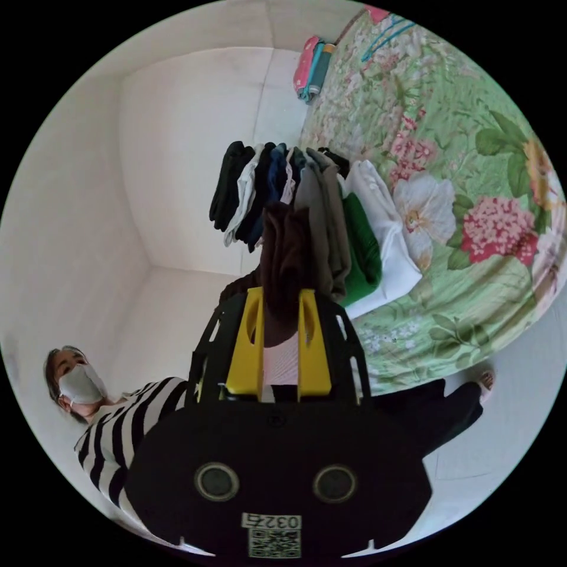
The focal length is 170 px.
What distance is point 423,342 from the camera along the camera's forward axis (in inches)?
4.76

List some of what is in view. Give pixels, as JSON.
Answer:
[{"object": "matching tag", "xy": [271, 522]}]

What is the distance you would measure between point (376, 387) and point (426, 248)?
179 mm

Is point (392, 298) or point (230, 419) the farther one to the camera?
point (392, 298)

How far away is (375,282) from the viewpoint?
0.423ft

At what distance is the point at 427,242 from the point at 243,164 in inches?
12.78

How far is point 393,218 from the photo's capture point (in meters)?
0.119

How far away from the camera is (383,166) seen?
15.4cm

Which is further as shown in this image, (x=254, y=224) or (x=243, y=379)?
(x=254, y=224)

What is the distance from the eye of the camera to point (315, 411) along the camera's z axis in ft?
0.153

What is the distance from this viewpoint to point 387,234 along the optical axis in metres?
0.124

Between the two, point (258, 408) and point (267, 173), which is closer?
point (258, 408)

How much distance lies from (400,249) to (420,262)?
25 mm

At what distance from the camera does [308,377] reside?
0.064 m

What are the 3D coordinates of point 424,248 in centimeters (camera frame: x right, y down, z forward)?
(12.5, -3.8, 11.5)

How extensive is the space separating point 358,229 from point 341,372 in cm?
14.2

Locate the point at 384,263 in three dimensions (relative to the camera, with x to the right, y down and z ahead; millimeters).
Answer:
(92, -25, 138)

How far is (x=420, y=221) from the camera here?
0.379ft
